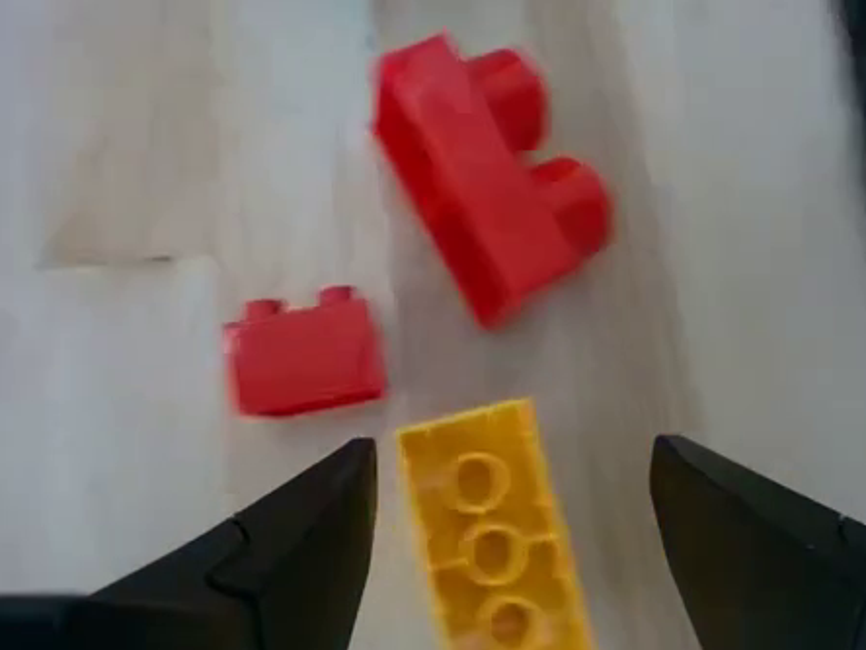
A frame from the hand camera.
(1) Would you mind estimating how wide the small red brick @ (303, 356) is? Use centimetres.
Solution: 2.1 cm
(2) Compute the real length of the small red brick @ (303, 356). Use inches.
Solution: About 1.2 in.
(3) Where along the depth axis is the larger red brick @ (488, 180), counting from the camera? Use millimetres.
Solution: It's about 140 mm away.
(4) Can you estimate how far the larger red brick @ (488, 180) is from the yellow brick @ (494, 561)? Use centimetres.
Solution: ~8.4 cm
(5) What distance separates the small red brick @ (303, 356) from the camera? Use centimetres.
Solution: It's roughly 13.1 cm from the lens.
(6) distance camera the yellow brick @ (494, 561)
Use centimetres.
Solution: Roughly 13.8 cm from the viewpoint.
